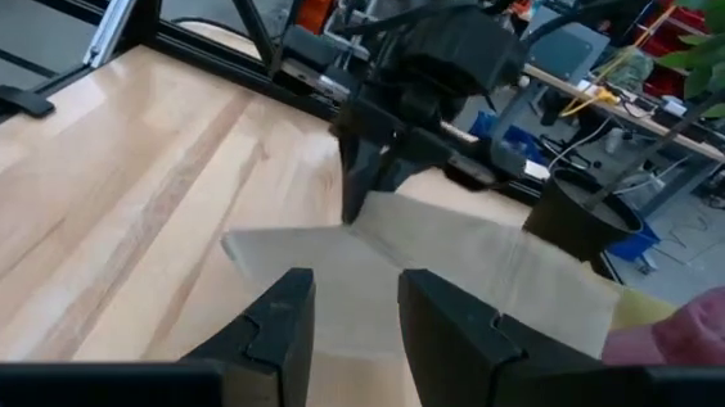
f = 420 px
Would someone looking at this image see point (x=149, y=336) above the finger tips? no
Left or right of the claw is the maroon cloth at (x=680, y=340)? right
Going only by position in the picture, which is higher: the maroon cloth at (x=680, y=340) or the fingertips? the fingertips
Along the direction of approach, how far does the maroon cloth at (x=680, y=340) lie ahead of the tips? 16.9 cm
